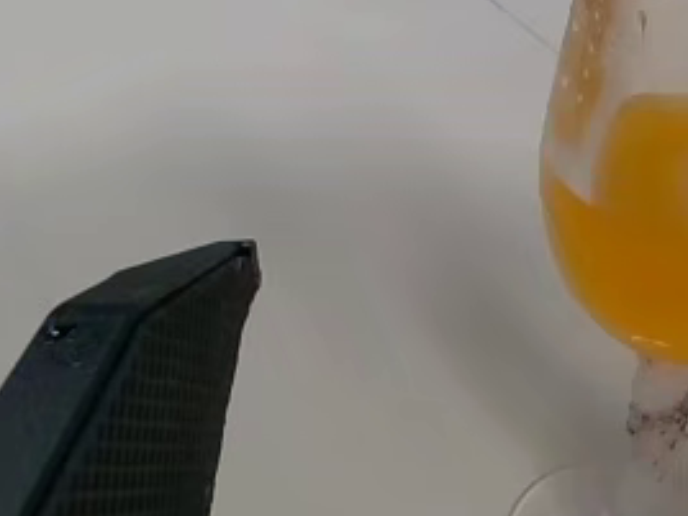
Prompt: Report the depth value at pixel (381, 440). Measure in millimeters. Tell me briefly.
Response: The z-distance from the camera to pixel (381, 440) is 311 mm.

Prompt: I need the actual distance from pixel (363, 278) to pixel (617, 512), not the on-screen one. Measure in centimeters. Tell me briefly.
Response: The distance separating pixel (363, 278) and pixel (617, 512) is roughly 13.1 cm.

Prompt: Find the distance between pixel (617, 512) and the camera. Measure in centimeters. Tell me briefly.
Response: From where the picture was taken, pixel (617, 512) is about 28.0 cm away.

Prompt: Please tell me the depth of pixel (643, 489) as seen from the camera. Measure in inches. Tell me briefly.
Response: From the viewpoint of this photo, pixel (643, 489) is 10.4 in away.

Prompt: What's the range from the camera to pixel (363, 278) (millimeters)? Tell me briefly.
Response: Relative to the camera, pixel (363, 278) sits at a depth of 372 mm.

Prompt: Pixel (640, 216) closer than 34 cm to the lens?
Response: yes

